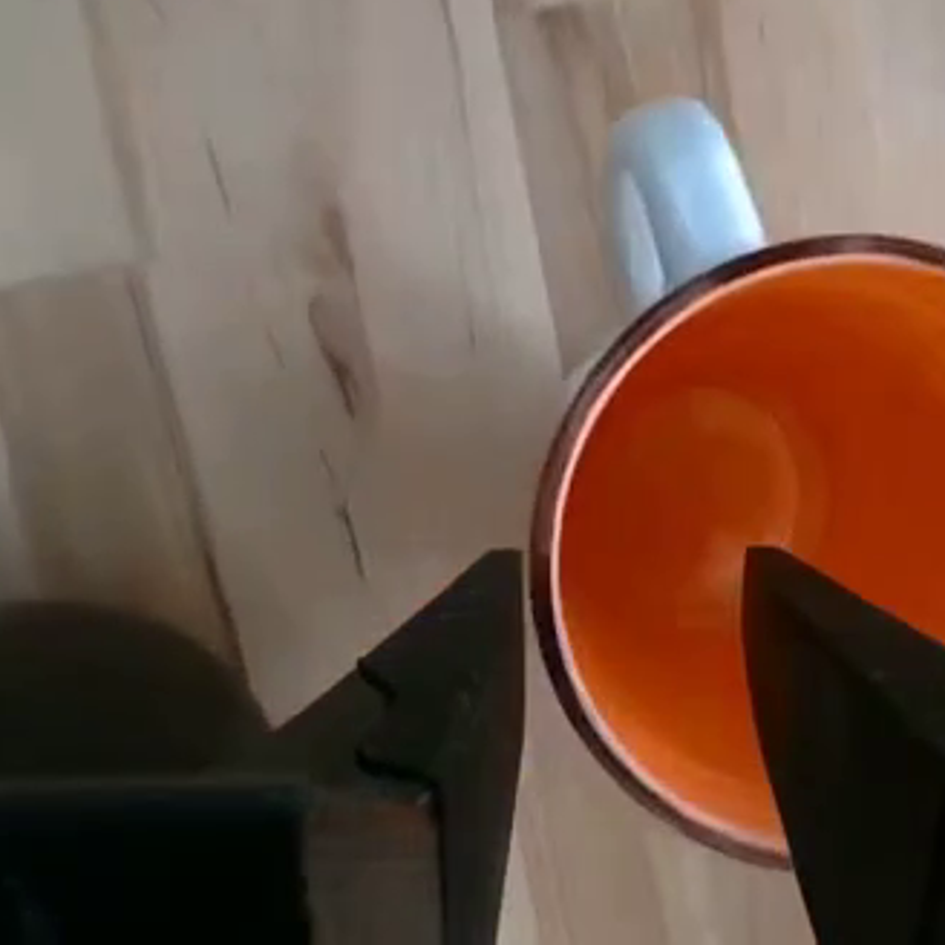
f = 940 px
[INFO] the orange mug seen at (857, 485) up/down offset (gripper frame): down 2.6 centimetres
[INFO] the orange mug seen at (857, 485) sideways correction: right 5.4 centimetres
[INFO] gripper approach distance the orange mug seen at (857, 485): 8.9 centimetres
